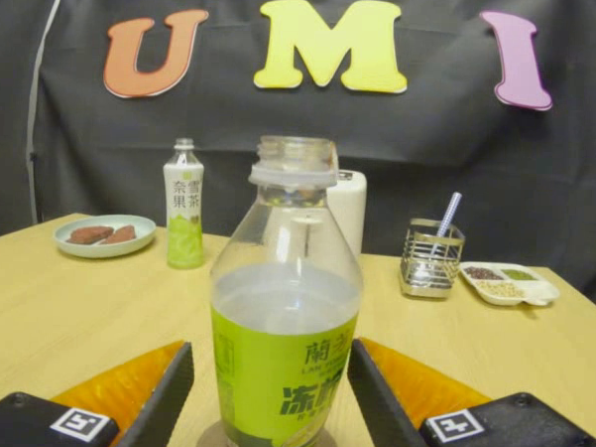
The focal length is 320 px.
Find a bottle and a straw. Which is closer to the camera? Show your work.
Bottle: pixel (284, 324), depth ≈ 11.0 cm
Straw: pixel (449, 214), depth ≈ 46.7 cm
Compare the depths: 11.0 < 46.7
Answer: bottle
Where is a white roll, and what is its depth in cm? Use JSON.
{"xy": [347, 209], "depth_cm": 39.6}
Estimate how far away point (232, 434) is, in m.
0.138
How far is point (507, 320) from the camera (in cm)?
33.6
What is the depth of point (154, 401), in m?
0.089
